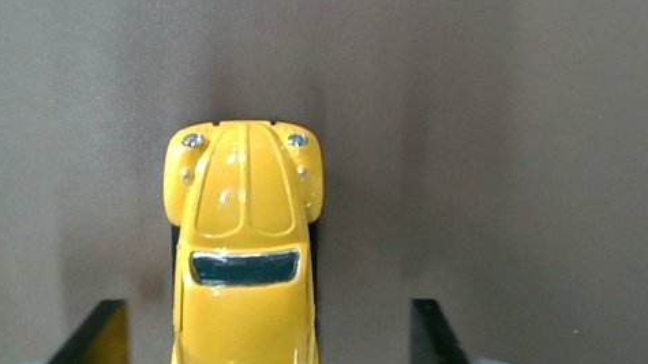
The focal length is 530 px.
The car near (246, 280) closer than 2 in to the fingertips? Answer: Yes.
